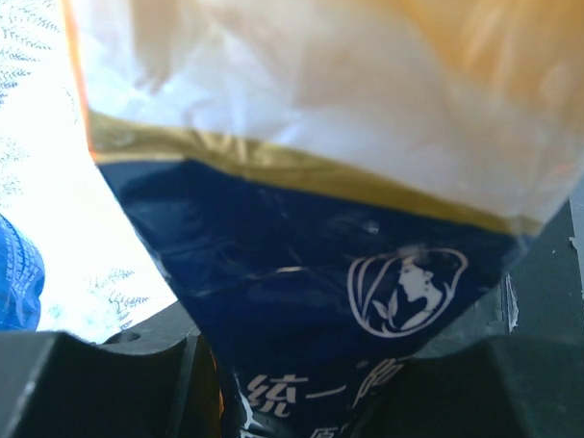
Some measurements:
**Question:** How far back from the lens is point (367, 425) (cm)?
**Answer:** 7.5 centimeters.

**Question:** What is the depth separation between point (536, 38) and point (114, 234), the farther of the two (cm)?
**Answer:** 19.5 centimeters.

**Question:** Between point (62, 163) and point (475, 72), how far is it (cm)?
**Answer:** 27.2 centimeters.

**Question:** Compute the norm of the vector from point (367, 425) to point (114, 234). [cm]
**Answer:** 20.7 centimeters.

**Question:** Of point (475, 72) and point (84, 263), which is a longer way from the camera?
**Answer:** Point (84, 263).

